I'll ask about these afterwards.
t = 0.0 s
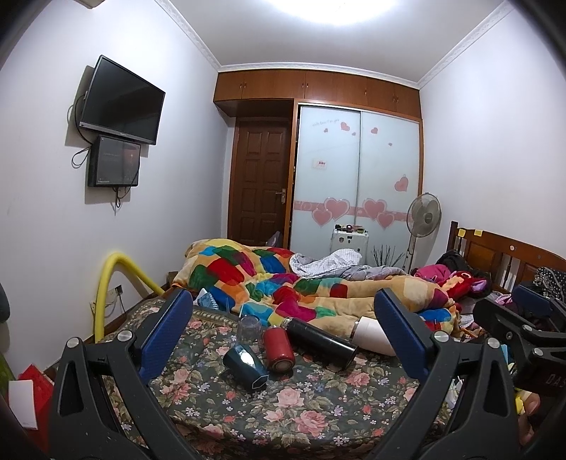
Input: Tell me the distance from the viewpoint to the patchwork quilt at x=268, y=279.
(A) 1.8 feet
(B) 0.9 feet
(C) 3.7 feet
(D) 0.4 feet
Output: (C) 3.7 feet
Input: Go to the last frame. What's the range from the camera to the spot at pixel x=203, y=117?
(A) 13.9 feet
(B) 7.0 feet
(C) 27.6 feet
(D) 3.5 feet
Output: (B) 7.0 feet
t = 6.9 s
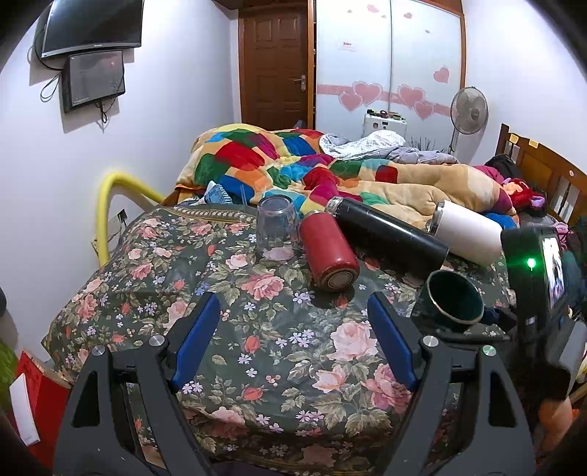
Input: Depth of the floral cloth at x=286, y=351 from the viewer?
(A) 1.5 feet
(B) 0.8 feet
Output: (B) 0.8 feet
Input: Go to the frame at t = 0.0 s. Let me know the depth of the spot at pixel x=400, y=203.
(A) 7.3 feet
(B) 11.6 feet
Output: (A) 7.3 feet
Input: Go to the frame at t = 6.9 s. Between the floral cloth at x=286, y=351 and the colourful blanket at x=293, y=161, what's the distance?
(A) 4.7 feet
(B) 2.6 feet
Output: (B) 2.6 feet
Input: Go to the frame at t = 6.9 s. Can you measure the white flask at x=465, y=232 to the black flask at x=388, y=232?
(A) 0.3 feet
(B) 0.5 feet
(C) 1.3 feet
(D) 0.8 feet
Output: (B) 0.5 feet
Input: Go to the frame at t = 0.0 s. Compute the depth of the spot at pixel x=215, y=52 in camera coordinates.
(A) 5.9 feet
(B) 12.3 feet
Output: (A) 5.9 feet
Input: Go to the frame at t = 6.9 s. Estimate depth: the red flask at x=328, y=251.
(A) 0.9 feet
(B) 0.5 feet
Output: (A) 0.9 feet
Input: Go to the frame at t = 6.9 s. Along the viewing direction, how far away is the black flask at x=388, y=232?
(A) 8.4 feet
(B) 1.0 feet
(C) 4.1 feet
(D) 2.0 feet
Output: (B) 1.0 feet
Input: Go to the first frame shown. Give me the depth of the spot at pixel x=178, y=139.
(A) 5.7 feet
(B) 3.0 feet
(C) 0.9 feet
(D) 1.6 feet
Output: (A) 5.7 feet
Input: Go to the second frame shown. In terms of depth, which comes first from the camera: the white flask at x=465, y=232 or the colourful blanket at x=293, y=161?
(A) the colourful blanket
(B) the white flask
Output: (B) the white flask
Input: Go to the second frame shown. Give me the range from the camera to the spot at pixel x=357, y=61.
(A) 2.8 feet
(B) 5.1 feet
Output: (B) 5.1 feet
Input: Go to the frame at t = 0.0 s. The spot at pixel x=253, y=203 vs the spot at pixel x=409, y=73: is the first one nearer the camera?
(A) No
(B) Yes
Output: (A) No
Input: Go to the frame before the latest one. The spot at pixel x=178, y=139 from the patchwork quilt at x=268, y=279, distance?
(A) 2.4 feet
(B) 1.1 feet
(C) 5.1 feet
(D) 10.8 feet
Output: (C) 5.1 feet
